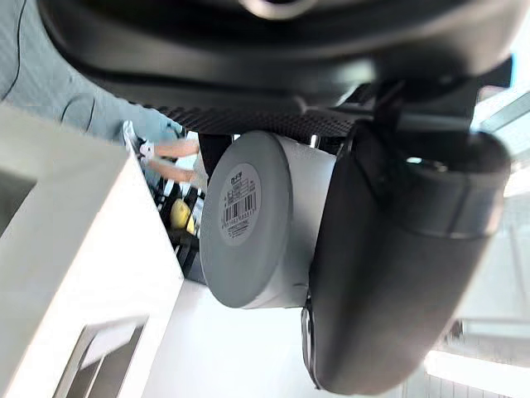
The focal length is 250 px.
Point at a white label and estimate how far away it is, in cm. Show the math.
Position in the image: (240, 203)
Edge pixels: (240, 164), (240, 244)
Size in pixels = 244 − 164 = 80 px
Actual size ≈ 3.1 cm
Depth = focal length × actual size / size in pixels = 250 × 3.1 / 80 = 9.7 cm
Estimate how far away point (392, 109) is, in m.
0.046
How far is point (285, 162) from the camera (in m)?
0.079
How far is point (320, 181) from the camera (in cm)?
8.2
